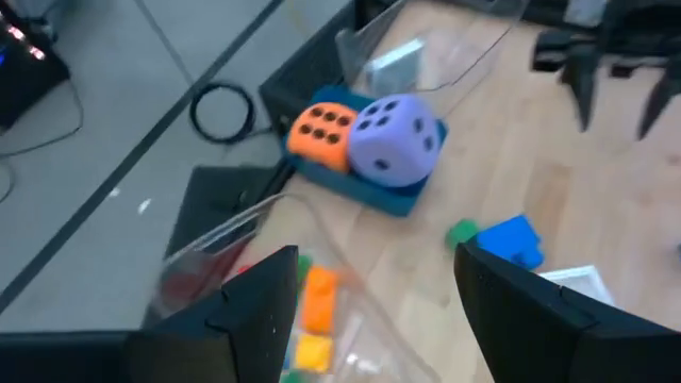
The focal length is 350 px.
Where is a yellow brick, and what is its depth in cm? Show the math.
Pixel: (315, 346)
Edges: (295, 350), (331, 356)
Apparent span = √((331 − 295)² + (356 − 350)²) = 36 px
True span ≈ 3.8 cm
Depth = focal length × true span / apparent span = 350 × 3.8 / 36 = 36.9 cm
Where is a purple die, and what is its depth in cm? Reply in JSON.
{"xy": [394, 145], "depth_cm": 35.4}
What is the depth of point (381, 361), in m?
0.359
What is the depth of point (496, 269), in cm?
8.4
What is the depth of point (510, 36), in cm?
59.8
